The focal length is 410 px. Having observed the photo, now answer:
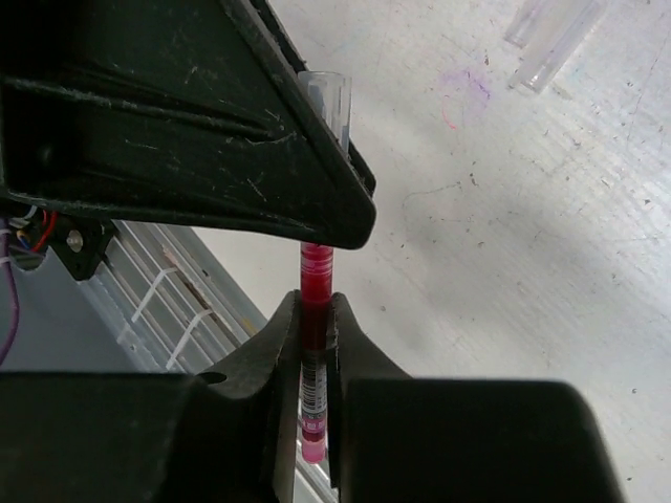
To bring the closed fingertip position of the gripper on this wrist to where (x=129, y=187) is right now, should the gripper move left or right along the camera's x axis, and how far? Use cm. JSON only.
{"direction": "left", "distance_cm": 4.2}

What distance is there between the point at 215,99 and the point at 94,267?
330mm

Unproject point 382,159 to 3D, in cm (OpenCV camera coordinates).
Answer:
(2.6, -5.5, 22.9)

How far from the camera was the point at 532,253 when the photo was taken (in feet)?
0.657

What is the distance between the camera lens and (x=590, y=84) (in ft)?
0.593

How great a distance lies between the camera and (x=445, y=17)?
0.672 feet

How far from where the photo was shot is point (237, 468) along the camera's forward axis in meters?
0.061

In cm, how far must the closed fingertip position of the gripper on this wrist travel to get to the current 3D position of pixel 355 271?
9.8

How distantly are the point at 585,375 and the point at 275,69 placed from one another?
7.76 inches

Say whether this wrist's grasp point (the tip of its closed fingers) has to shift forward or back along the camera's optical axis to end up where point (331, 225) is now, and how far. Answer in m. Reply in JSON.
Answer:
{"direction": "back", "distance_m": 0.045}

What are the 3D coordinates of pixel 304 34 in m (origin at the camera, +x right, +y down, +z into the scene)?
(-0.019, -0.132, 0.241)

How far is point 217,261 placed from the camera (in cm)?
29.9

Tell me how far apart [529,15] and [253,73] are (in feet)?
0.537

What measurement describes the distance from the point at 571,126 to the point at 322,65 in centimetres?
13.7

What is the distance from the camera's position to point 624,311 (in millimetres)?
185

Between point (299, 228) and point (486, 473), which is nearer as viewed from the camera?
point (486, 473)

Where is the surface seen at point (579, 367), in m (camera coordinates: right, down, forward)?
(0.118, 0.053, 0.197)

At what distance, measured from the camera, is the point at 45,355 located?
1.368ft

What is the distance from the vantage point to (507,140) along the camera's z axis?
199mm

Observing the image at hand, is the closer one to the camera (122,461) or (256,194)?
(122,461)

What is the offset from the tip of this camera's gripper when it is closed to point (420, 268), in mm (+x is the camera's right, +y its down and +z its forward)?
(53, -10, 77)

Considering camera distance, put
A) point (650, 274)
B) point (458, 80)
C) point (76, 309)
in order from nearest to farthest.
point (650, 274)
point (458, 80)
point (76, 309)

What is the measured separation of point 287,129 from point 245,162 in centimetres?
1.3

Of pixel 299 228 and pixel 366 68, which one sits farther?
pixel 366 68

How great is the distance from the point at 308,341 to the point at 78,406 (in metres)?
0.105

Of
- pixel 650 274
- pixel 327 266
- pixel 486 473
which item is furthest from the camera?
pixel 650 274

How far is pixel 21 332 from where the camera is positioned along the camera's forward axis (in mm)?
432
